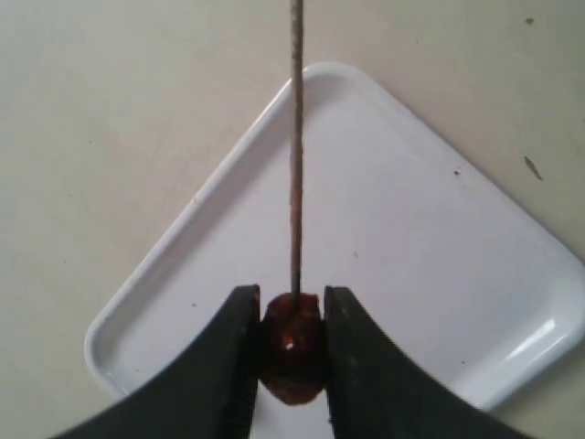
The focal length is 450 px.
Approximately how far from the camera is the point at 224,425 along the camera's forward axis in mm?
69

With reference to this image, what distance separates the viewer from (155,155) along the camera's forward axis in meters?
0.274

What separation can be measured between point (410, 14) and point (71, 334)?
29.4 cm

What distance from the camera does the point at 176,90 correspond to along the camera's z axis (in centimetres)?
26.4

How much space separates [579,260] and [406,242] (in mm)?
80

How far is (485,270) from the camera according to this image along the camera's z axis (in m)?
0.232

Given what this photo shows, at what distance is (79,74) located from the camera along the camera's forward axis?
0.280 metres

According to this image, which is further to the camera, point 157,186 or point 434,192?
point 157,186

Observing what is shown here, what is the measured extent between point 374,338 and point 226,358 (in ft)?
0.095

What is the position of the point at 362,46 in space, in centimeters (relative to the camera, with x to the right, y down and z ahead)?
(3.7, -7.9, 23.2)

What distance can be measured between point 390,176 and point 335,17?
8.7cm

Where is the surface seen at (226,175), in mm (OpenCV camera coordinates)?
(-37, -14, 256)

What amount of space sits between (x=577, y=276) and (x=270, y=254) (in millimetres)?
156

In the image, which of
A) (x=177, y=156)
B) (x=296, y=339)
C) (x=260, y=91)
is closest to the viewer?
(x=296, y=339)

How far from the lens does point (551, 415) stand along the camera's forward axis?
236 mm

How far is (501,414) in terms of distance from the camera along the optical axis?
24.3cm

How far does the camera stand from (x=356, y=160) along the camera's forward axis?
24.0cm

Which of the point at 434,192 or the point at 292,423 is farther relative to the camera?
the point at 292,423

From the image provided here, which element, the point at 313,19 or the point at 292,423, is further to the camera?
the point at 292,423

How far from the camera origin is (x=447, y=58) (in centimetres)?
22.3

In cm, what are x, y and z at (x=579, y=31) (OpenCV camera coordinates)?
(13.1, -7.6, 20.6)

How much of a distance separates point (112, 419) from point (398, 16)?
0.218m

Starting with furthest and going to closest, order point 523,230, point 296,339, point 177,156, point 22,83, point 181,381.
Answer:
1. point 22,83
2. point 177,156
3. point 523,230
4. point 296,339
5. point 181,381
